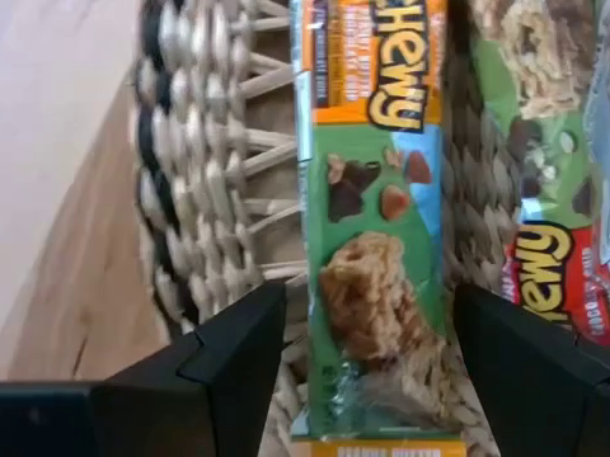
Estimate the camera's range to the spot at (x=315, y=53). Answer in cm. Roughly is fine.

9 centimeters

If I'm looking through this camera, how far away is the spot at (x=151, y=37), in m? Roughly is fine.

0.11 meters

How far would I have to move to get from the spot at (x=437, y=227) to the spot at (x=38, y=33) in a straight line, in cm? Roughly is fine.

11 centimeters

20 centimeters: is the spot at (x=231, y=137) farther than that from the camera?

no

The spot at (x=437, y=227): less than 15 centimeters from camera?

yes

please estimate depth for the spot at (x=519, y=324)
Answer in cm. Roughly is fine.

8 centimeters

